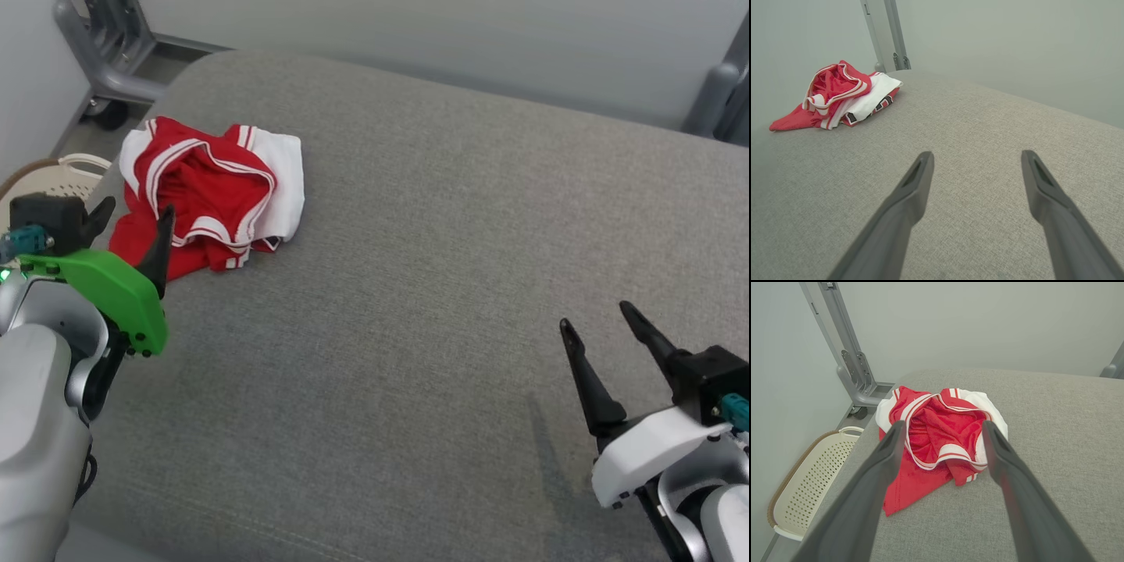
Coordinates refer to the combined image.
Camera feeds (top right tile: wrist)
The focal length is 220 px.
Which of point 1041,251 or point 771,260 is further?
point 771,260

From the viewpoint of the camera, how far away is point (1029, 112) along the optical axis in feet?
1.198

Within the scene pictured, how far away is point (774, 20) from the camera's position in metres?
0.673

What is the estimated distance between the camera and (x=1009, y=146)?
291 mm

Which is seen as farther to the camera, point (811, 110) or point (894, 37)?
point (894, 37)

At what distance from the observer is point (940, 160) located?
0.288 metres

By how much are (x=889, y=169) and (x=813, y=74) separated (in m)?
0.684

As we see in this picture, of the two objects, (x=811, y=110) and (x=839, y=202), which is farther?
(x=811, y=110)

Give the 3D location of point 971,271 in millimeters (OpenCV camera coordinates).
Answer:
(29, 111, 183)

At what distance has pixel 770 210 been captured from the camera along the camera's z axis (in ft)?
0.921

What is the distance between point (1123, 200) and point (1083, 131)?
0.429 ft

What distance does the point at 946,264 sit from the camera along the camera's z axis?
0.191 metres

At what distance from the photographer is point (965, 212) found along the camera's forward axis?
0.224m

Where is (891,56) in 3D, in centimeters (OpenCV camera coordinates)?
(-21.0, -38.9, 106.1)

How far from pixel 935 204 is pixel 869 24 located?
892mm

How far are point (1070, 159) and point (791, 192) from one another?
34.9cm

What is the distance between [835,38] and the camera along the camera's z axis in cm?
82.3
